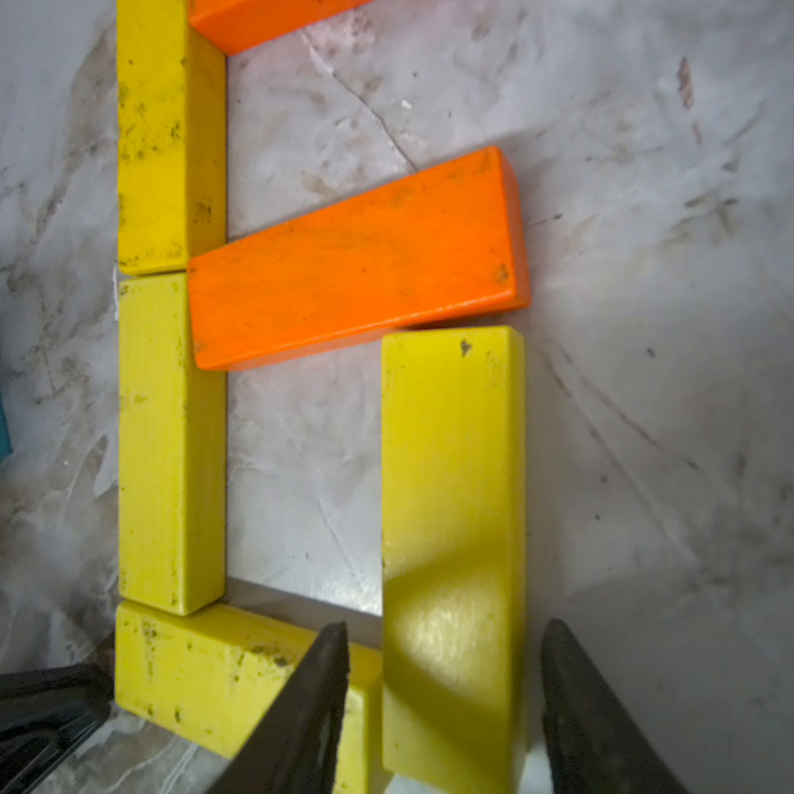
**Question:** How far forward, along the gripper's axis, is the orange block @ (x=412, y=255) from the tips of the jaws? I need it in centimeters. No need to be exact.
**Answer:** around 3cm

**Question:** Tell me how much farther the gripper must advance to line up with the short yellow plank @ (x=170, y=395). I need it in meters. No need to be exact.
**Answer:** around 0.05m

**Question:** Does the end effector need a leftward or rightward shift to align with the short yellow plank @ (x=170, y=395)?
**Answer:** left

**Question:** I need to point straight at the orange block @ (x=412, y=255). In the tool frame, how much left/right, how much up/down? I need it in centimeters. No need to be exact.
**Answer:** 1cm left; 7cm up

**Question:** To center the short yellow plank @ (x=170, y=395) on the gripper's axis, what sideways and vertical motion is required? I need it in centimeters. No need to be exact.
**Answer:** 8cm left; 3cm up

